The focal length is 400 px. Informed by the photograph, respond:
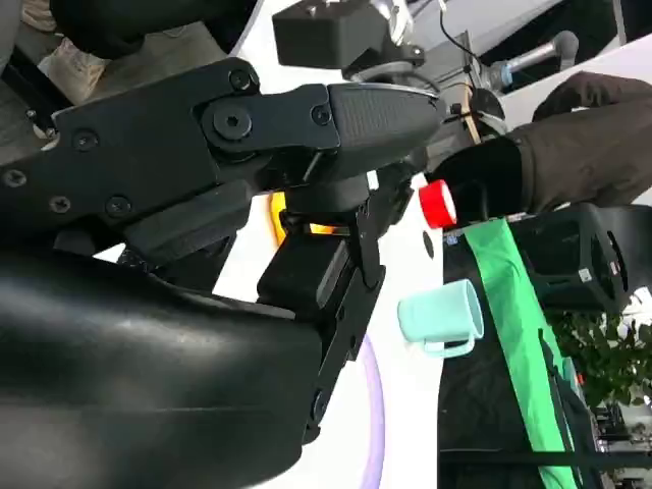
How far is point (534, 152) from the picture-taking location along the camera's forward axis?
1.239 metres

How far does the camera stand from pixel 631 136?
3.887 ft

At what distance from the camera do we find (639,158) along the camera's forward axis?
1.205m

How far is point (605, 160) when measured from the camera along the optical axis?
122.0 cm

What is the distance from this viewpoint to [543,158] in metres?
1.234

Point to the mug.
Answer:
(437, 313)
